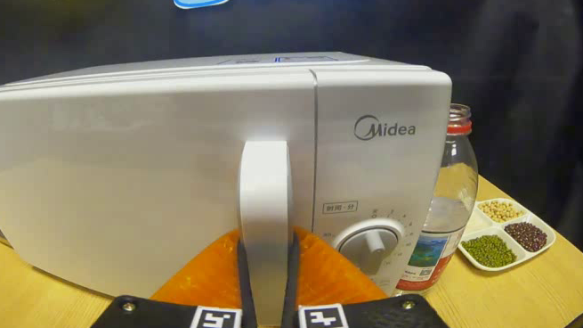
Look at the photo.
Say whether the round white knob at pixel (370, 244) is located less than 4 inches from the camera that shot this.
no
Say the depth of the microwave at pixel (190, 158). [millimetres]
around 132 millimetres
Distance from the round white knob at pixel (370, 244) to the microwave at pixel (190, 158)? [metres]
around 0.11 metres
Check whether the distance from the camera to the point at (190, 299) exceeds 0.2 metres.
no
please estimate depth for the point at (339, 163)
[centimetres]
around 14 centimetres
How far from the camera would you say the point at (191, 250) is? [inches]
around 6 inches
